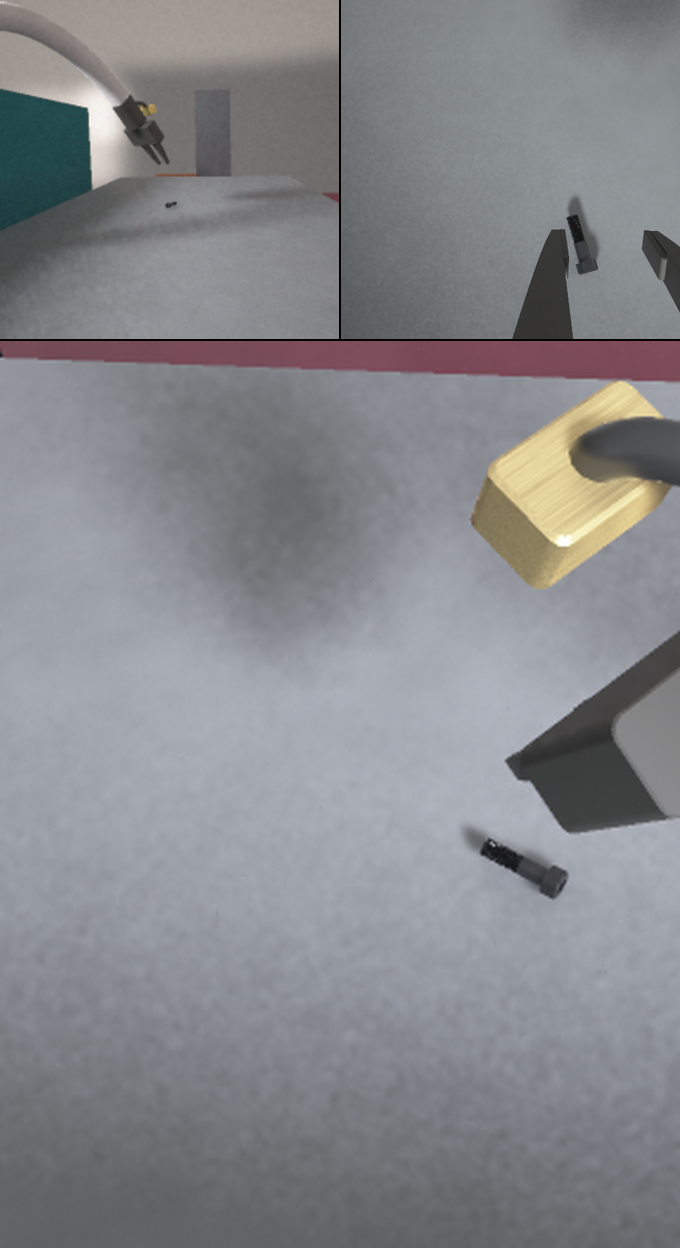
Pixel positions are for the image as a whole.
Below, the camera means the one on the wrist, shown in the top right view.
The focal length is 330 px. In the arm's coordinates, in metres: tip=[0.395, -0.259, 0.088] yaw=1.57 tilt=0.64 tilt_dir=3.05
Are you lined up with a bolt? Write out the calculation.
Bolt: at (581, 246)
Where the gripper would land if it went straight down: (563, 262)
Error right in the picture ≈ 0.012 m
Error up in the picture ≈ 0.011 m
Picture right, in the arm's axes = (cos(yaw), sin(yaw)) = (cos(1.57), sin(1.57)) = (0.001, 1.000)
Picture up, in the arm's axes = (-sin(yaw), cos(yaw)) = (-1.000, 0.001)
Move = error right × picture right + error up × picture up = 0.012 × (0.001, 1.000) + 0.011 × (-1.000, 0.001) = (-0.011, 0.012) m
New position = tip + move = (0.395, -0.259) + (-0.011, 0.012) = (0.384, -0.247) m
Distance to move = √((-0.011)² + 0.012²) = 0.016 m
Lined up (within 0.02 m)? 0.016 < 0.02, so yes
